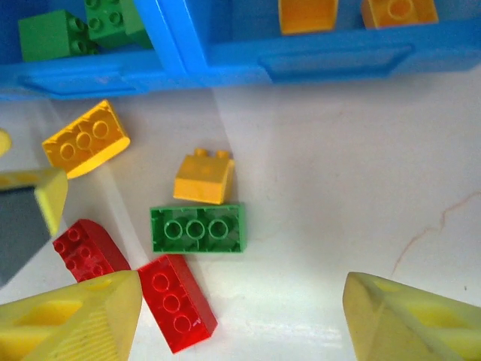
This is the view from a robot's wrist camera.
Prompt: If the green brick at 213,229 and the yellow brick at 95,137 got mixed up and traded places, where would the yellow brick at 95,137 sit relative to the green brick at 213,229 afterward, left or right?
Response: Right.

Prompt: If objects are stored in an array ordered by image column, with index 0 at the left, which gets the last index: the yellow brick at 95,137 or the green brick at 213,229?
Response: The green brick.

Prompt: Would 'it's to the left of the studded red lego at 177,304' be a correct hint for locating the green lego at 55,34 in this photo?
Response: Yes.

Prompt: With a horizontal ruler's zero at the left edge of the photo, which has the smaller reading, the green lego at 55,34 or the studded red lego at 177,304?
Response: The green lego.

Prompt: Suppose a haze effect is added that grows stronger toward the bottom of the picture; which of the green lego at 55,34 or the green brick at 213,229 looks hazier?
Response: The green brick.

